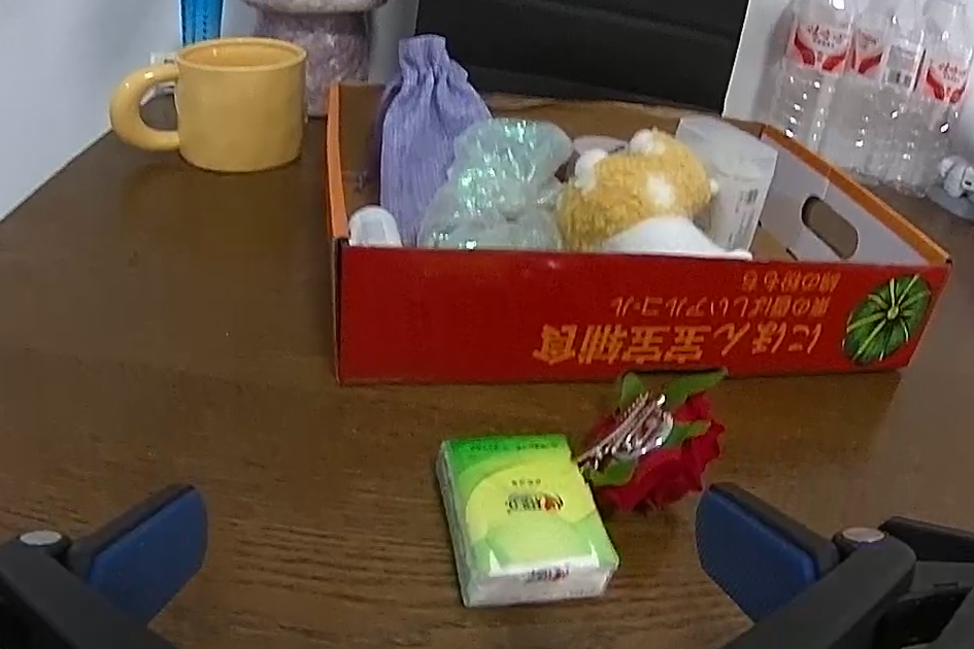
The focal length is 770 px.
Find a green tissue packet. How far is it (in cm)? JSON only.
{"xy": [528, 517], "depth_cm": 25.4}
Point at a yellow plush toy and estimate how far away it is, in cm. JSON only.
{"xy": [641, 198], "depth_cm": 38.0}
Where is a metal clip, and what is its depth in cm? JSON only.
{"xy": [646, 439], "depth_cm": 27.5}
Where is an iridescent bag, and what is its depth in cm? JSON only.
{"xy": [497, 198], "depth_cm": 40.6}
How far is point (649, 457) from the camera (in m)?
0.269
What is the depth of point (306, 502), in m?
0.275
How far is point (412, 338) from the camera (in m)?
0.325
